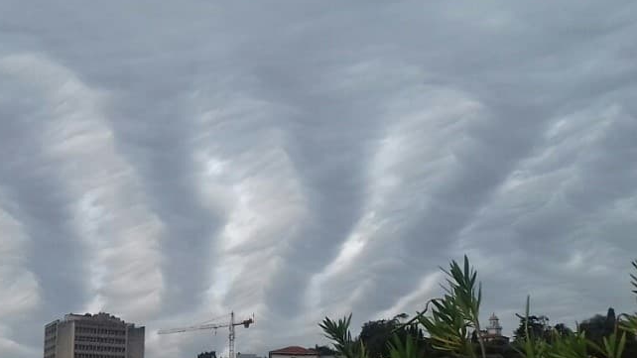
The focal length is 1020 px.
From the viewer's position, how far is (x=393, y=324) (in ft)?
15.1

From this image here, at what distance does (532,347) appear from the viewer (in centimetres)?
458

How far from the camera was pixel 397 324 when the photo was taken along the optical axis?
4499 mm

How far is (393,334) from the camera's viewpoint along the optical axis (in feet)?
14.3
